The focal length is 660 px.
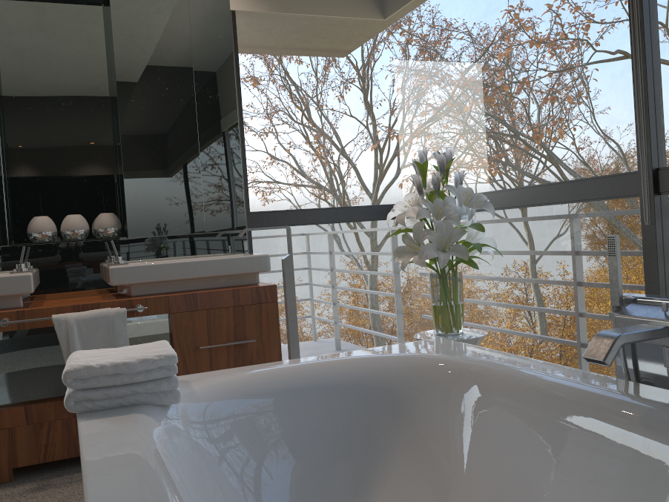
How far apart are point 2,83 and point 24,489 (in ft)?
6.50

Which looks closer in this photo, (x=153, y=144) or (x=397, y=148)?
(x=153, y=144)

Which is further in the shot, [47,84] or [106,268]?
[47,84]

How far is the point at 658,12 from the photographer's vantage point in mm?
3849

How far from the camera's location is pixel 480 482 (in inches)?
73.2

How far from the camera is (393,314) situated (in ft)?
29.7

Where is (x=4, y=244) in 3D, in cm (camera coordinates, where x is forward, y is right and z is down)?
(312, -156, -3)

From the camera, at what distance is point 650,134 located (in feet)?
7.44

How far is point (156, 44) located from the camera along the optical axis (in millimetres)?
3384

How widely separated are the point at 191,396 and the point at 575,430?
107 centimetres

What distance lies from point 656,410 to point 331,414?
101 centimetres

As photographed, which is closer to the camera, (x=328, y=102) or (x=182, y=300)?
(x=182, y=300)

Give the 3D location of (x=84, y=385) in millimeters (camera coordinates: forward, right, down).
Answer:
(1750, -664, 357)

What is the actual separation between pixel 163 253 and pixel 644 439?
2.56m

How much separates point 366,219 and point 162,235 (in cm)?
119

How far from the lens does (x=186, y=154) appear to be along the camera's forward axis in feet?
11.3

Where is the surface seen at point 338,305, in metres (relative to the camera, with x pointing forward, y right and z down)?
(9.42, 0.06, 0.77)

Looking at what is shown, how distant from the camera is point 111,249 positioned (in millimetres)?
3317

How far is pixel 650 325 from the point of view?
159 centimetres

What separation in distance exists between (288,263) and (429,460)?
1.57 m

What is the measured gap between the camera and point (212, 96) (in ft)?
11.5

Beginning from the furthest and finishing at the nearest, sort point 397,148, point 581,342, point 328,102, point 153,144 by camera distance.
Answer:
point 397,148, point 328,102, point 581,342, point 153,144

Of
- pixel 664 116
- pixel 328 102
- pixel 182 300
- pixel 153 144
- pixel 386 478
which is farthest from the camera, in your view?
pixel 328 102
